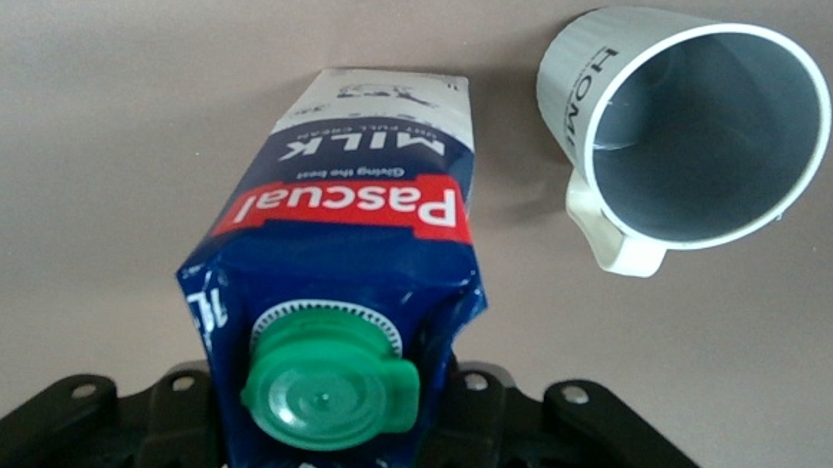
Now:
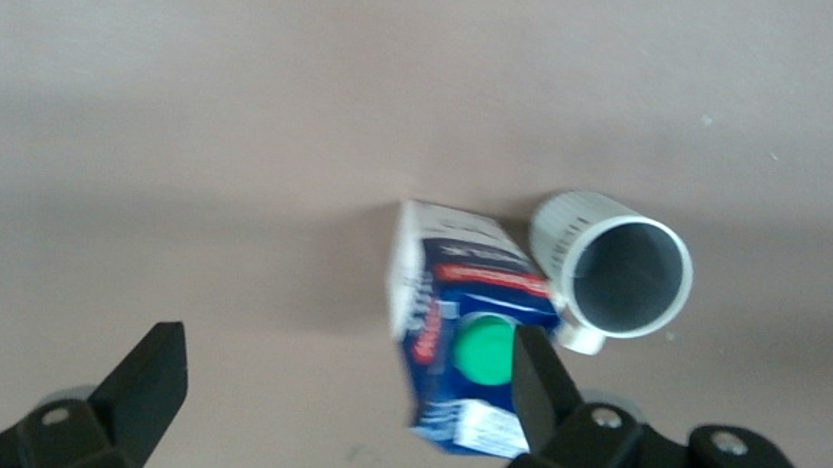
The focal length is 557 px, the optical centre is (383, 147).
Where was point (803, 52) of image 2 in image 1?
out of view
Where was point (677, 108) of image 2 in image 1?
out of view
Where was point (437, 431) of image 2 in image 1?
out of view
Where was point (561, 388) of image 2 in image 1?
on the gripper
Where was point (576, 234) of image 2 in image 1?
[598, 77]
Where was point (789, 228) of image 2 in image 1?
out of view
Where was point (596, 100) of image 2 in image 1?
out of view
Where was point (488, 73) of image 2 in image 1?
out of view
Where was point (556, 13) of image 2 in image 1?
out of view
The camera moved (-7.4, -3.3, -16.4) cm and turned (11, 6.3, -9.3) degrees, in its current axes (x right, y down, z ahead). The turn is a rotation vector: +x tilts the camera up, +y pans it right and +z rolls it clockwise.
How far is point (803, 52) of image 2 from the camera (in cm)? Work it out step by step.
Same point in image 1: out of view, so can't triangulate
Depth by eye ≈ 43.7 cm
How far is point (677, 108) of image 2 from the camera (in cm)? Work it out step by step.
Same point in image 1: out of view, so can't triangulate
Depth by eye ≈ 44.1 cm
